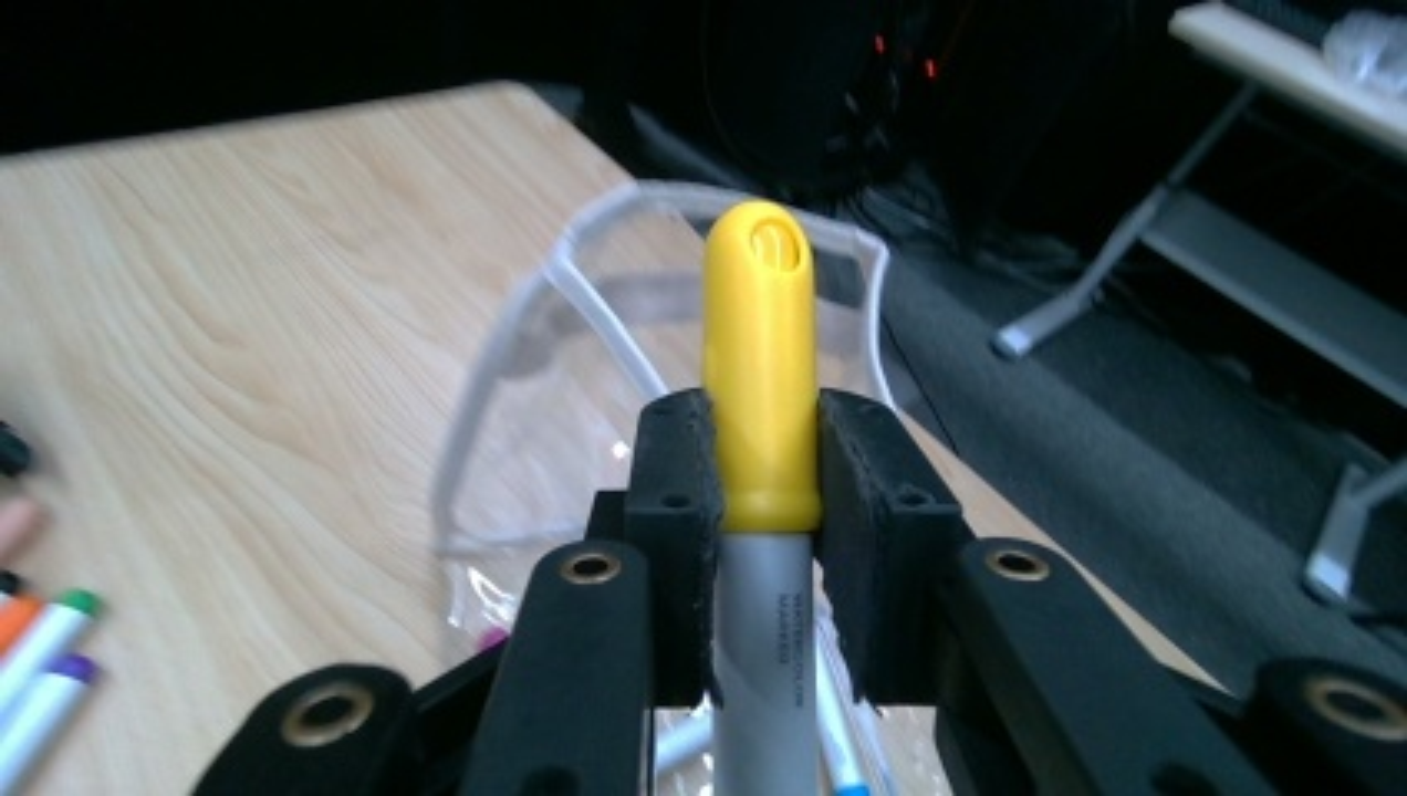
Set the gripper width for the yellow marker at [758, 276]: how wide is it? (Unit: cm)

1.7cm

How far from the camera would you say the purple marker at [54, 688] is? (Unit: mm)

280mm

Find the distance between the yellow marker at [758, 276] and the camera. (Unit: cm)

11.3cm

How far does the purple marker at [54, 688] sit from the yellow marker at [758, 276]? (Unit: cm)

33.7cm

